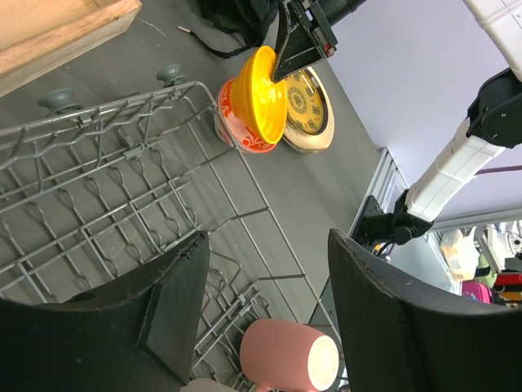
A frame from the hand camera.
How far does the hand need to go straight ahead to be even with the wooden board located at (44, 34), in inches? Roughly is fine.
9 in.
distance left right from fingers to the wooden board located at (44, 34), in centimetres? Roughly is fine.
Left by 21 cm.
